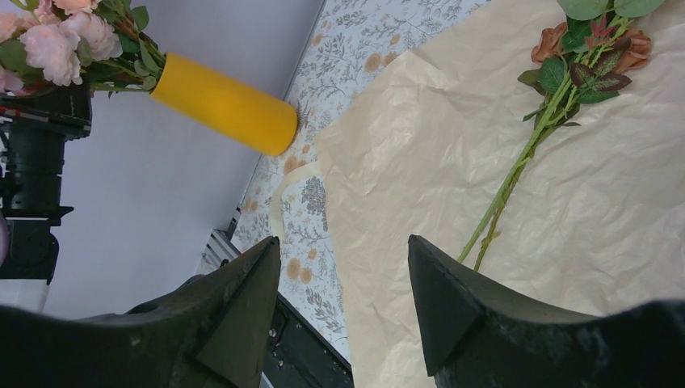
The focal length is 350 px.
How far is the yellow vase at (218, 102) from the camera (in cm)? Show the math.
True span ≈ 26.6 cm
Endpoints: (161, 76), (293, 136)
Apparent span = sqrt((293 - 161)^2 + (136 - 76)^2) = 145 px
Distance = focal length * true span / apparent span = 350 * 26.6 / 145 = 64.2 cm
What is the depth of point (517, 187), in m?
0.401
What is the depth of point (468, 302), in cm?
7.7
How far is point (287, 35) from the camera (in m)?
0.834
